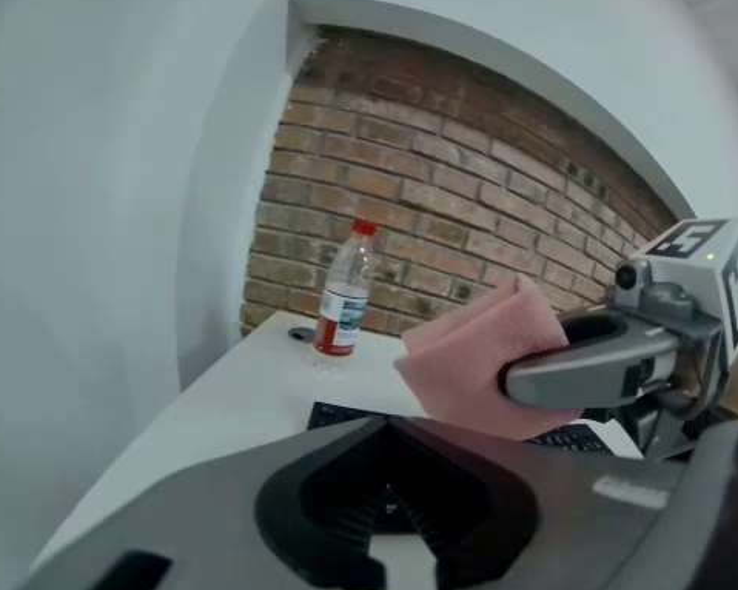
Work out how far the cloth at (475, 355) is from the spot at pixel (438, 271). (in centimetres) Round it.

42cm

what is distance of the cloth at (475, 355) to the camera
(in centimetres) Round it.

Maybe 12cm.

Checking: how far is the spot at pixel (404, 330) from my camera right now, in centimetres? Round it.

Maybe 55cm.

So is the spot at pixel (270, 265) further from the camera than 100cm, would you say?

No.

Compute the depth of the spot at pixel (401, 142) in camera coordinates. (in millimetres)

Looks like 461mm.

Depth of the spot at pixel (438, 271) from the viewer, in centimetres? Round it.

About 52cm.

